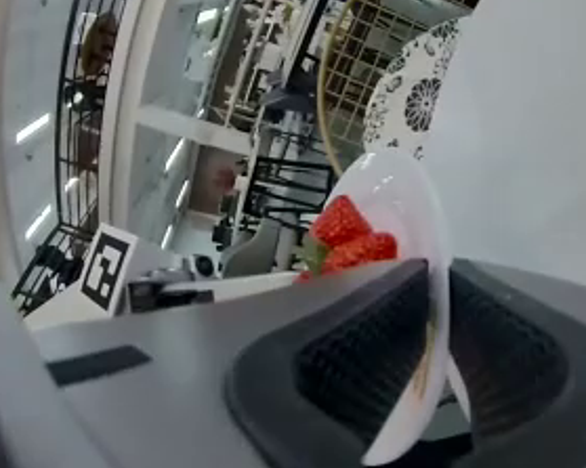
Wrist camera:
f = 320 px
pixel of the strawberries	(349,236)
